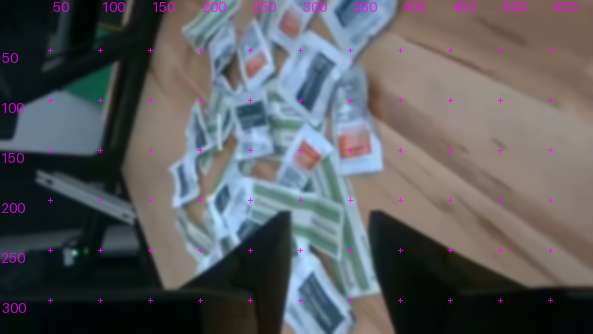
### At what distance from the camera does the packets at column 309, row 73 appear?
21.4 centimeters.

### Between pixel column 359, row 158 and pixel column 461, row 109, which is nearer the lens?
Pixel column 461, row 109.

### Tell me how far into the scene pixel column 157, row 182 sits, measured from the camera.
41.0 centimeters.

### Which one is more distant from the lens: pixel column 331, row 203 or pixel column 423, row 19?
Pixel column 331, row 203.

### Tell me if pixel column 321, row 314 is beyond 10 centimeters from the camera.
Yep.

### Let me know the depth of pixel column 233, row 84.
28.5 centimeters.

